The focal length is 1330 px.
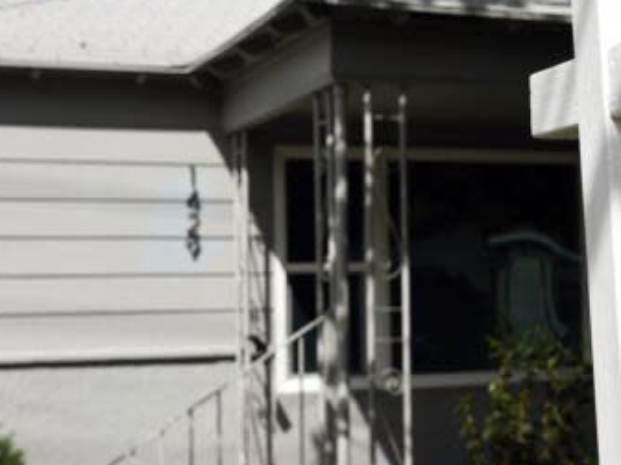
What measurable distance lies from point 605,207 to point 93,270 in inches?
301

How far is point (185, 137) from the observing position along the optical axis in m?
10.1

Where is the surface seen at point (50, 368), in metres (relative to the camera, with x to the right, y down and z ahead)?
(-1.82, 0.96, 9.69)

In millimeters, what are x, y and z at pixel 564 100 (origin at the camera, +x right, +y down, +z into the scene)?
(538, -280, 2774)

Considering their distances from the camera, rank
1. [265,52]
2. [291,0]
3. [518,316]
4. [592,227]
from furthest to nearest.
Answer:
1. [518,316]
2. [265,52]
3. [291,0]
4. [592,227]

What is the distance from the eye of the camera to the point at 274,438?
388 inches

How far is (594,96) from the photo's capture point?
2.54 m

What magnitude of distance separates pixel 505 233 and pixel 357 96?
2.27 meters

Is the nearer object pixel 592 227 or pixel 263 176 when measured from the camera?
pixel 592 227

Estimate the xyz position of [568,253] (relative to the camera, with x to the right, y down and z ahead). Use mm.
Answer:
(2080, 174, 10595)

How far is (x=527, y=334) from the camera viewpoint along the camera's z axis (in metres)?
9.84

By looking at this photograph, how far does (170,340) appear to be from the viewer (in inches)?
392

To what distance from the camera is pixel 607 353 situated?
2.48 meters

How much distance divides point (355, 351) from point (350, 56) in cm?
333

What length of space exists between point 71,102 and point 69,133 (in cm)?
23

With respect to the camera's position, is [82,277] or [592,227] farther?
[82,277]

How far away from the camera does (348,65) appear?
750 centimetres

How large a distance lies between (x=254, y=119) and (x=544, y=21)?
2464 millimetres

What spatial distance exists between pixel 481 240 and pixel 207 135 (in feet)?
7.48

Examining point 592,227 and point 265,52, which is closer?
point 592,227

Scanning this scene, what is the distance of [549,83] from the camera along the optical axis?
2851 millimetres

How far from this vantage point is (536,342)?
8.03 m

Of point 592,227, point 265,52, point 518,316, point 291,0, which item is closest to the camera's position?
point 592,227
